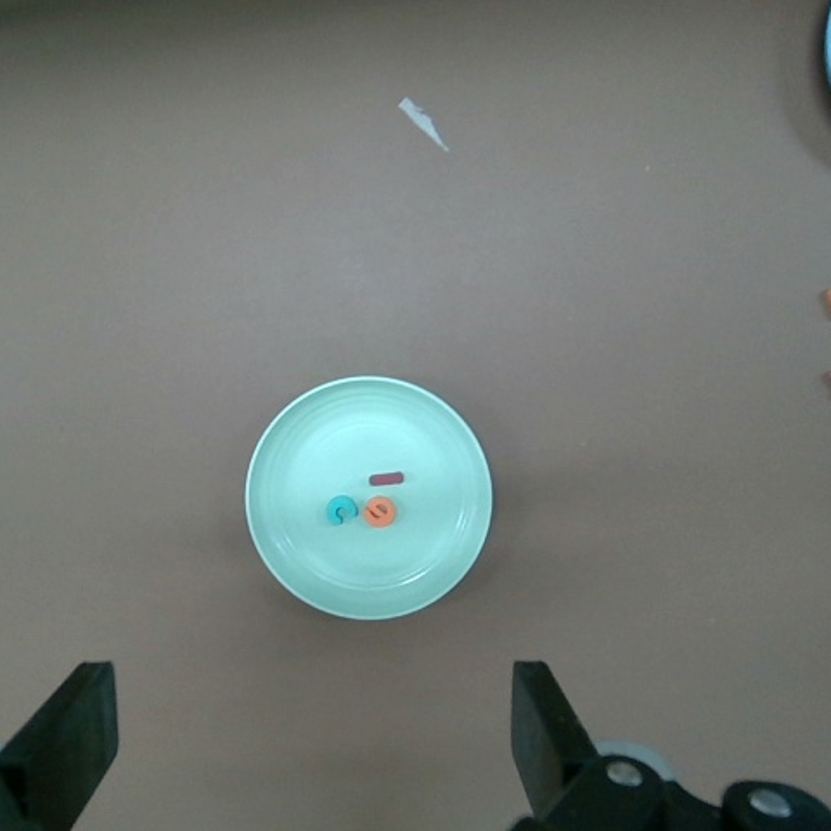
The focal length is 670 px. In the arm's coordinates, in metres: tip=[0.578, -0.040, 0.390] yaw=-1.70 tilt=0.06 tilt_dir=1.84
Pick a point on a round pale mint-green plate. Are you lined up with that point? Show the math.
Round pale mint-green plate: pixel (347, 431)
Where the gripper would land: (374, 445)
Offset right in the picture ≈ -0.022 m
Offset up in the picture ≈ 0.011 m
Picture right, in the arm's axes = (cos(yaw), sin(yaw)) = (cos(-1.70), sin(-1.70)) = (-0.129, -0.992)
Picture up, in the arm's axes = (-sin(yaw), cos(yaw)) = (0.992, -0.129)
Move = offset right * picture right + offset up * picture up = -0.022 * (-0.129, -0.992) + 0.011 * (0.992, -0.129) = (0.014, 0.020) m
Target = tip + move = (0.578, -0.040) + (0.014, 0.020) = (0.592, -0.020) m
Length of the move = sqrt(0.014^2 + 0.020^2) = 0.024 m
Lined up (within 0.02 m)? 0.024 >= 0.02, so no
